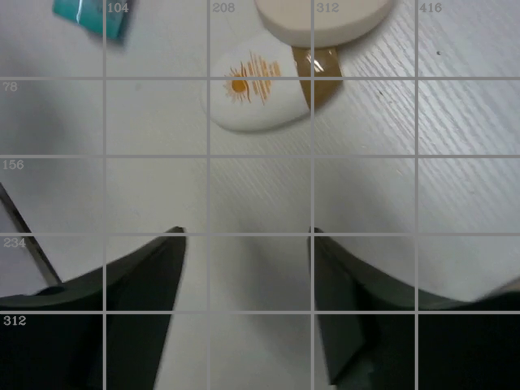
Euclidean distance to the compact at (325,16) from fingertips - 13 centimetres
